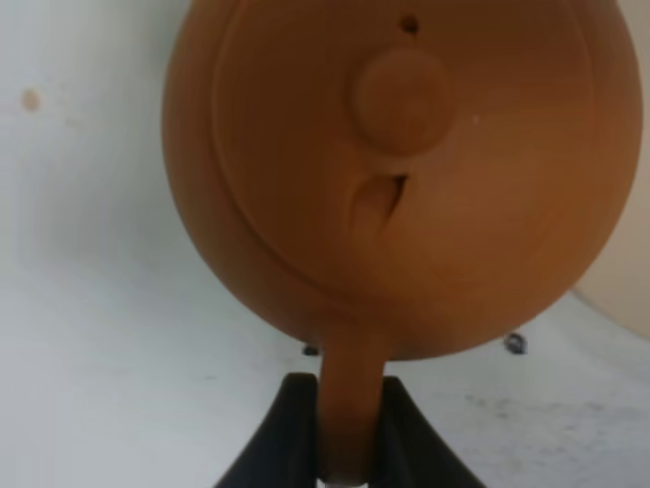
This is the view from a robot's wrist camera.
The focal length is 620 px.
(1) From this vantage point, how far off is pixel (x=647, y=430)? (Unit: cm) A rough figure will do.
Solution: 20
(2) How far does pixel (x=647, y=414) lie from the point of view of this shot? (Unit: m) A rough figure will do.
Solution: 0.19
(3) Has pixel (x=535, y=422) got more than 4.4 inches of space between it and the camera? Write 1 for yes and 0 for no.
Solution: 1
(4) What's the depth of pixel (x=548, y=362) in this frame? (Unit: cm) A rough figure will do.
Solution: 20
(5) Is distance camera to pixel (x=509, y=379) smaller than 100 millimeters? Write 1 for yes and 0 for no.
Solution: 0
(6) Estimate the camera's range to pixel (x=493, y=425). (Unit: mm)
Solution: 219
